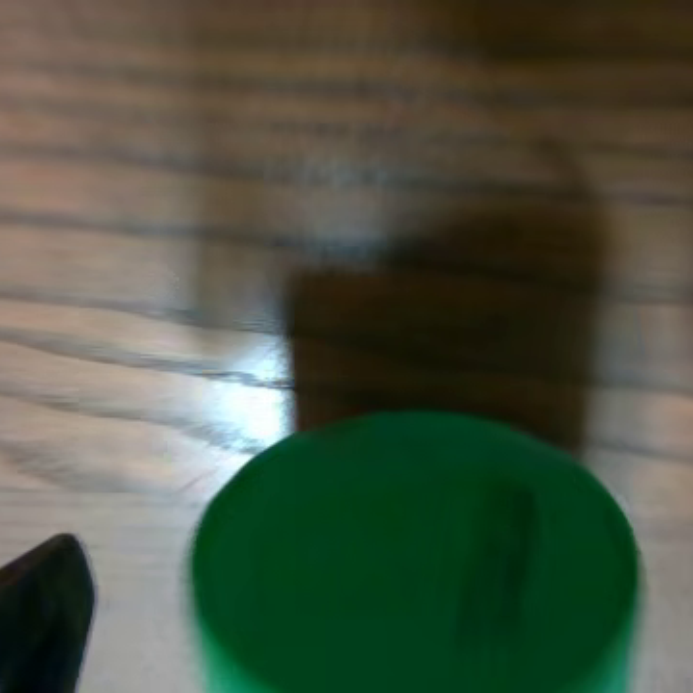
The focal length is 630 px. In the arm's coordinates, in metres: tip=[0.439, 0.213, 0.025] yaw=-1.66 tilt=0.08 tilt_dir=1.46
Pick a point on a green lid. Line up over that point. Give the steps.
Green lid: pixel (414, 564)
Where the gripper would land: (379, 573)
Error right in the picture ≈ 0.005 m
Error up in the picture ≈ 0.009 m
Picture right, in the arm's axes = (cos(yaw), sin(yaw)) = (cos(-1.66), sin(-1.66)) = (-0.089, -0.996)
Picture up, in the arm's axes = (-sin(yaw), cos(yaw)) = (0.996, -0.089)
Move = error right × picture right + error up × picture up = 0.005 × (-0.089, -0.996) + 0.009 × (0.996, -0.089) = (0.009, -0.006) m
New position = tip + move = (0.439, 0.213) + (0.009, -0.006) = (0.448, 0.207) m
Distance to move = √(0.009² + (-0.006)²) = 0.011 m
Lined up before moving (within 0.02 m)? 0.011 < 0.02, so yes
